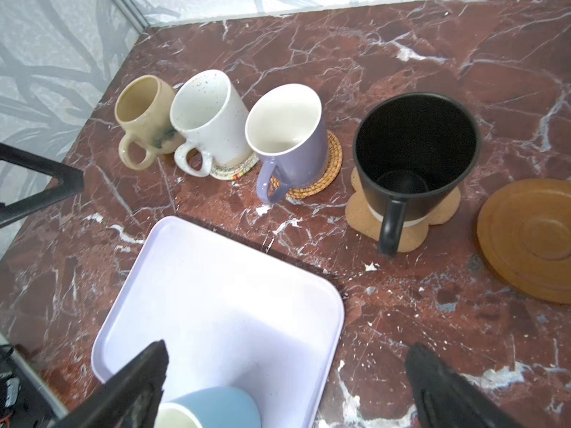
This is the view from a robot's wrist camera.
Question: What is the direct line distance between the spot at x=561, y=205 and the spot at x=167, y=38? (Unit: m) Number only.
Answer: 0.769

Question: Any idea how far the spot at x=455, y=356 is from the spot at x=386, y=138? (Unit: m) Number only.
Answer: 0.201

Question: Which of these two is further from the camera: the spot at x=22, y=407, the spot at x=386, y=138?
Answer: spot at x=22, y=407

